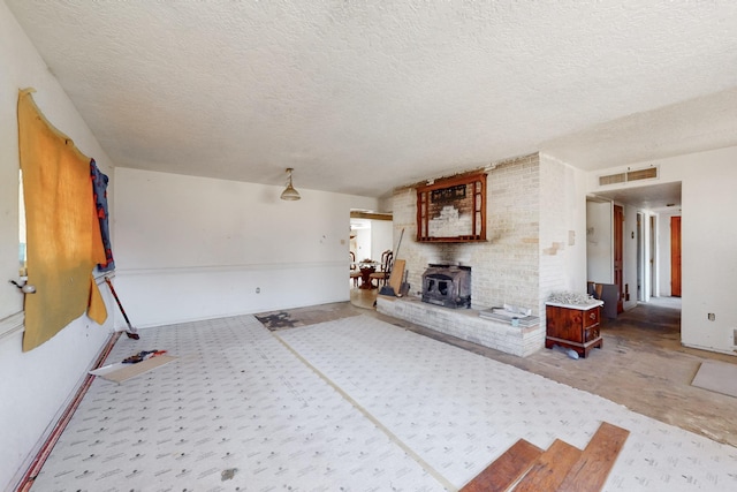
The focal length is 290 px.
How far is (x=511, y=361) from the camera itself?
3.37 metres

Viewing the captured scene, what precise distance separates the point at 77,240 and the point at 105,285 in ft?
6.27

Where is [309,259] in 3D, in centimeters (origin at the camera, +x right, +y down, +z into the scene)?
(-135, 32, 656)

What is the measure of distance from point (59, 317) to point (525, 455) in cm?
338

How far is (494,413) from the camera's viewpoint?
2303mm

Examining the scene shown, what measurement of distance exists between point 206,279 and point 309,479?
465 centimetres

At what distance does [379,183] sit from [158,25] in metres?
4.48

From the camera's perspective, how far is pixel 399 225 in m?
6.18

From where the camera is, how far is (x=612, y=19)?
5.11 ft

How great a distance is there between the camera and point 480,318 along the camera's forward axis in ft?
13.2

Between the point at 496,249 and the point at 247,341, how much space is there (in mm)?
3907

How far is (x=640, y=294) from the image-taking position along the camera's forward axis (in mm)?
6633

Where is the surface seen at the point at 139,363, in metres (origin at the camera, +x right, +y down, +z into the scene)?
(-2.62, 1.35, 3.30)

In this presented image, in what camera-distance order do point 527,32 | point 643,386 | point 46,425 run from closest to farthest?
1. point 527,32
2. point 46,425
3. point 643,386

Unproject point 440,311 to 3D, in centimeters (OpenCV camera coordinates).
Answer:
(114, 104, 456)

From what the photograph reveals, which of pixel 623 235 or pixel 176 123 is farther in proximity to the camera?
pixel 623 235

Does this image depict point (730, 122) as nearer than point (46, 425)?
No

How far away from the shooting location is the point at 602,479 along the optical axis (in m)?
1.64

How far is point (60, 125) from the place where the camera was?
2.32m

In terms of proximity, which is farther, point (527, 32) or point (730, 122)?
point (730, 122)

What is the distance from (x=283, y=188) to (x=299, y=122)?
341 cm

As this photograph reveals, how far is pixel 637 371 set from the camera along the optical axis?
3.08m

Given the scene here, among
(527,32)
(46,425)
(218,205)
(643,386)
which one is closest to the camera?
(527,32)
